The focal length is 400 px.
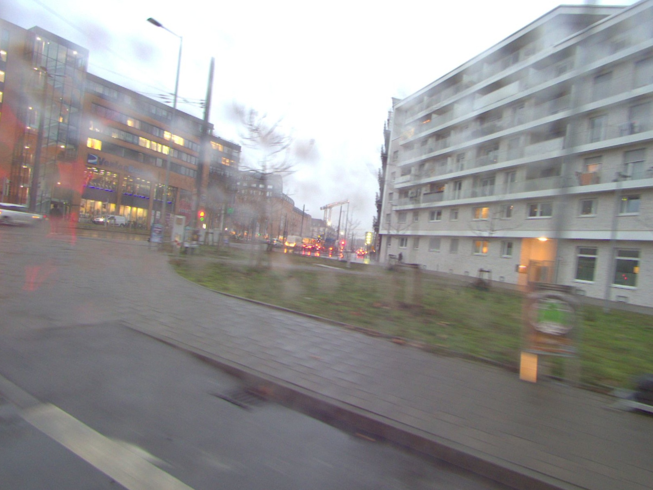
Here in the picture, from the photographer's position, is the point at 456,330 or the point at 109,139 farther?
the point at 109,139

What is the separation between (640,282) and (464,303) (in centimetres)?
1800

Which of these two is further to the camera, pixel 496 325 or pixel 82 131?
pixel 82 131

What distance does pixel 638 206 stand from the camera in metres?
24.3

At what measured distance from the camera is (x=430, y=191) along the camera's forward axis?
45.8m

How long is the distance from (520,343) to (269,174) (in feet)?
33.2

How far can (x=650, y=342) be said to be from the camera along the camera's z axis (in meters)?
8.95

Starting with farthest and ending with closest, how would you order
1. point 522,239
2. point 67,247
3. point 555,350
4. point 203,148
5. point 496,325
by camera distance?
1. point 522,239
2. point 203,148
3. point 67,247
4. point 496,325
5. point 555,350

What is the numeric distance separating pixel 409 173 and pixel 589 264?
27.0 meters

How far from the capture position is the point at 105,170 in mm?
81945

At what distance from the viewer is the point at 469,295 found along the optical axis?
16931 mm

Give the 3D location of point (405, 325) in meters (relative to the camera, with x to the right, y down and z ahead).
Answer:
(1.55, 1.52, 7.77)

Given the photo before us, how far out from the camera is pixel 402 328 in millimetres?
7404

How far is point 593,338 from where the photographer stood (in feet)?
29.0

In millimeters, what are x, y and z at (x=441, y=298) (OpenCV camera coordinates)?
(3953, 1774, 13652)

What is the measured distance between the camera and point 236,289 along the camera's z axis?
10219mm

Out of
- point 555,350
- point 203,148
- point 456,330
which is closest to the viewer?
point 555,350

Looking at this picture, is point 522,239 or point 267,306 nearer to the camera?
point 267,306

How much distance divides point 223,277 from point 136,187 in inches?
1438

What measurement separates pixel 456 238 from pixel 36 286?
125ft

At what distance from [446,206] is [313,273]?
2843cm

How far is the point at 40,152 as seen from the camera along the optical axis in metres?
34.8

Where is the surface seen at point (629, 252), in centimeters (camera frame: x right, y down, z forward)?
(2048, 50, 2624)
